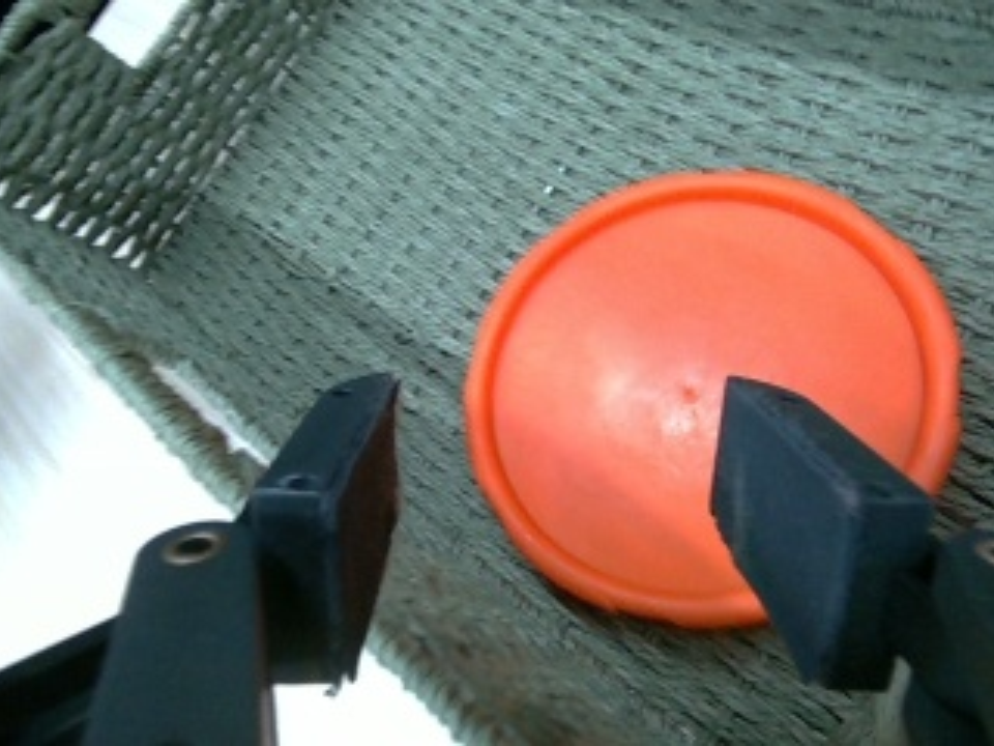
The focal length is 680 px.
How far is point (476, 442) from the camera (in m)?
0.23
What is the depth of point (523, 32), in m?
0.31
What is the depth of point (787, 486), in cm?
8.2
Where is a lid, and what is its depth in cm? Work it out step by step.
Pixel: (672, 346)
Endpoints: (510, 537), (903, 243)
Size in the image = √((903 − 510)² + (537 − 243)²) = 491 px
True size ≈ 14.8 cm
Depth = focal length × true size / size in the image = 680 × 14.8 / 491 = 20.5 cm
